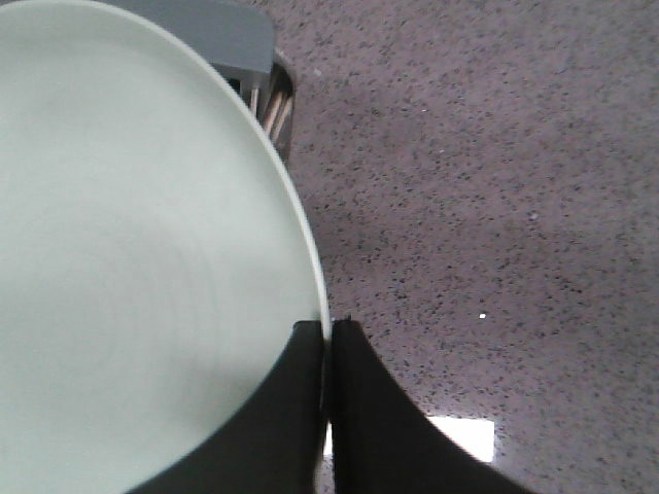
**Question:** Report the depth value at pixel column 455, row 59. Tell me briefly.
**Answer:** 30.4 centimeters.

**Question:** Roughly how far is pixel column 214, row 411 from pixel column 350, row 454 in the actual scene? Tell me briefly.
**Answer:** Around 8.1 centimeters.

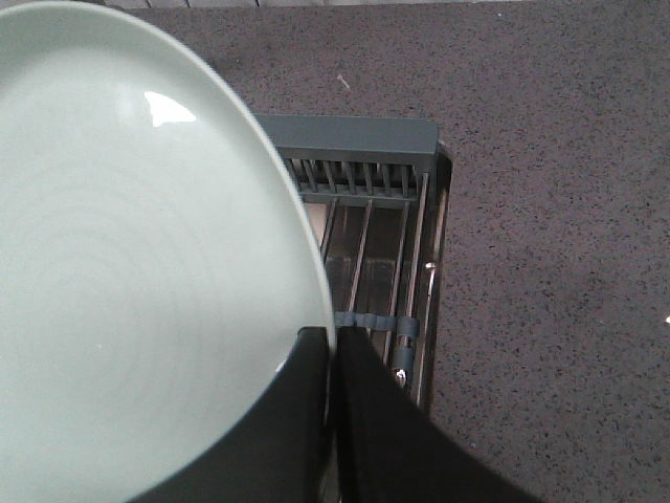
**Question:** Report the depth value at pixel column 216, row 432. Tell me briefly.
**Answer:** 14.5 centimeters.

**Question:** Roughly how far is pixel column 174, row 471 from pixel column 417, row 343 in the actual scene? Tell me briefly.
**Answer:** Around 22.6 centimeters.

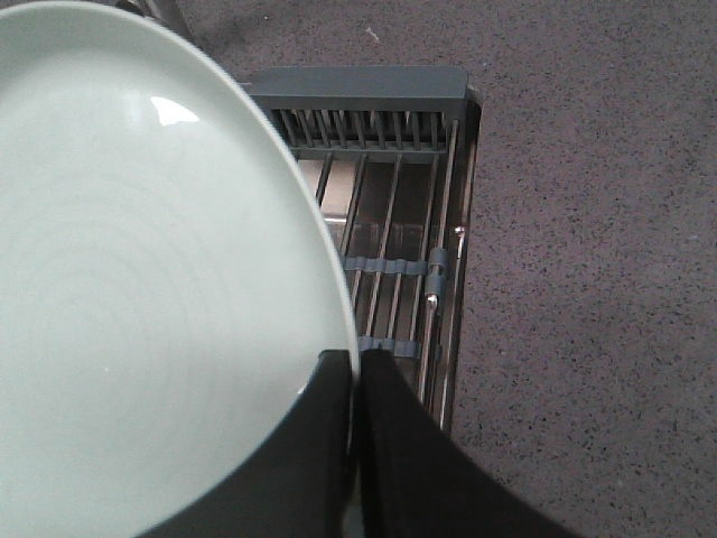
**Question:** Report the depth value at pixel column 412, row 98. Tell me briefly.
**Answer:** 46.0 centimeters.

**Question:** Roughly how far is pixel column 626, row 485 from pixel column 412, row 98 in the actual scene? Tell me briefly.
**Answer:** Around 31.6 centimeters.

